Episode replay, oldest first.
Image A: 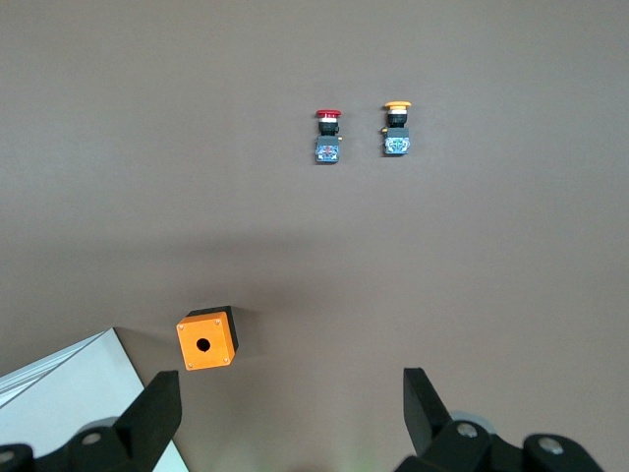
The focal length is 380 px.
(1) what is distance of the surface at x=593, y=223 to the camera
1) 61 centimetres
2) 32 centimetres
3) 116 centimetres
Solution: 1
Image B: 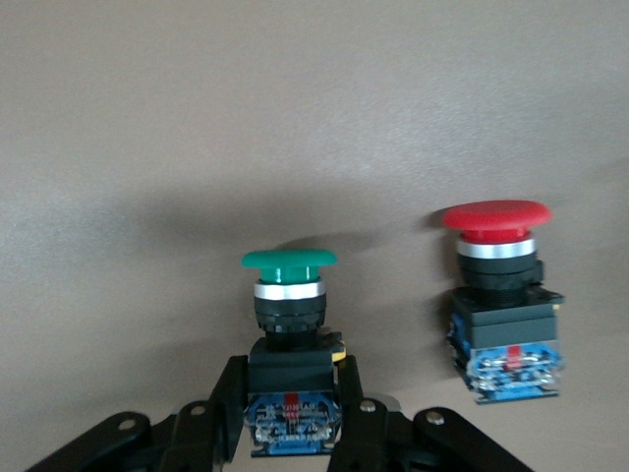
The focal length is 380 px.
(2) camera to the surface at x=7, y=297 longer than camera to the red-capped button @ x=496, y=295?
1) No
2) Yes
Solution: 2
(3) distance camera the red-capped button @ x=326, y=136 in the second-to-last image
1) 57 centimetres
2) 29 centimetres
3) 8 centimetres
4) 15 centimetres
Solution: 1
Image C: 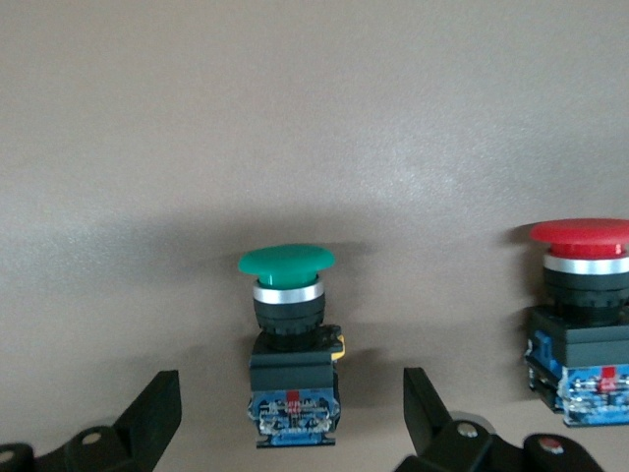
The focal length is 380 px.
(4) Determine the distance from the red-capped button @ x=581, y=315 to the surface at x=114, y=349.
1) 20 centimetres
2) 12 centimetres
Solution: 1
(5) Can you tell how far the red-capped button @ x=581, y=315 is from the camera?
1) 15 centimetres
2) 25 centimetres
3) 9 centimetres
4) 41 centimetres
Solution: 1
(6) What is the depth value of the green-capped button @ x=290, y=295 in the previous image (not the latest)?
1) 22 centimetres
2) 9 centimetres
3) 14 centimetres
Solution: 3
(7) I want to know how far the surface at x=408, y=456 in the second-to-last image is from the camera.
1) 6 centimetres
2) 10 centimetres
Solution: 2
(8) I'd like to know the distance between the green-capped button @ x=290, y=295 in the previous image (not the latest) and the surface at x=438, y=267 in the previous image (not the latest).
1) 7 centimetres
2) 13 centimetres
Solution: 1
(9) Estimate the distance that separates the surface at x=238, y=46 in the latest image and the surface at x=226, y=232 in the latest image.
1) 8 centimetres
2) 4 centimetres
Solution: 1
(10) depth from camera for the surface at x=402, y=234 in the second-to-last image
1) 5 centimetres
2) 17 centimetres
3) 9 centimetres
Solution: 2
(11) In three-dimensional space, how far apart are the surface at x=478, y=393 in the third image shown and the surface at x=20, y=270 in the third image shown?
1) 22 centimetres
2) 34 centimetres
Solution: 1
